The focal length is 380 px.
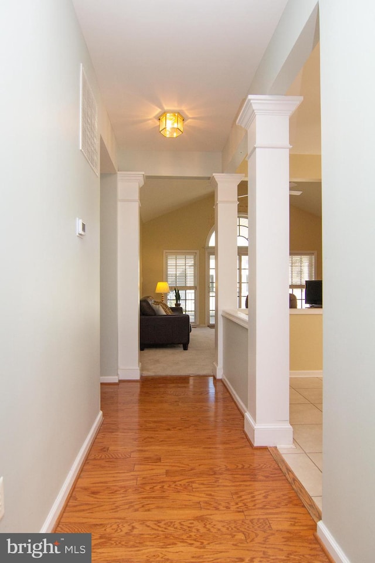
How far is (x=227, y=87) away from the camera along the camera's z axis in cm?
307

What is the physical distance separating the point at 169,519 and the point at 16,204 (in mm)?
1576

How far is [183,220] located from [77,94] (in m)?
7.73

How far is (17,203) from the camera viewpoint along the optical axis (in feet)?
4.27

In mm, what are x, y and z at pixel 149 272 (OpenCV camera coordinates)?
(-1009, -239, 9859)

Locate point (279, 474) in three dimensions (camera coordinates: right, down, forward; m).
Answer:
(0.55, 1.15, 2.24)

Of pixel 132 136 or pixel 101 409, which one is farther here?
pixel 132 136

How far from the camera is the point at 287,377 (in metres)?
2.62

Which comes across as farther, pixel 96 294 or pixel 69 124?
pixel 96 294

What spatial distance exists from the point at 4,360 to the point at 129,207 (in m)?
3.35

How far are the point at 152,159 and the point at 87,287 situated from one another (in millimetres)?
2502

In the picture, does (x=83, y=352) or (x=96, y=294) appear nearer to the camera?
(x=83, y=352)

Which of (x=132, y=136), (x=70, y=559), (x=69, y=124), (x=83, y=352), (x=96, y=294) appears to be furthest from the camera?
(x=132, y=136)

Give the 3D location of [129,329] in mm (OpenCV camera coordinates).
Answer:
(-681, 564, 4379)

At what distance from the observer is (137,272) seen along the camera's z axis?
14.2 ft

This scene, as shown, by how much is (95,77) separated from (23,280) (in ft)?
7.05

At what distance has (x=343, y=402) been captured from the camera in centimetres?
145

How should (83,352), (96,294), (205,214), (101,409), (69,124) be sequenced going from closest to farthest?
(69,124) < (83,352) < (96,294) < (101,409) < (205,214)

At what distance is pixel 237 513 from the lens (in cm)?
185

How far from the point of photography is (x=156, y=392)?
3.90 metres

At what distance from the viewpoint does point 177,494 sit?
202 centimetres

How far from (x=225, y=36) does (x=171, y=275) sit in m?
7.68

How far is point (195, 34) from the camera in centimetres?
240
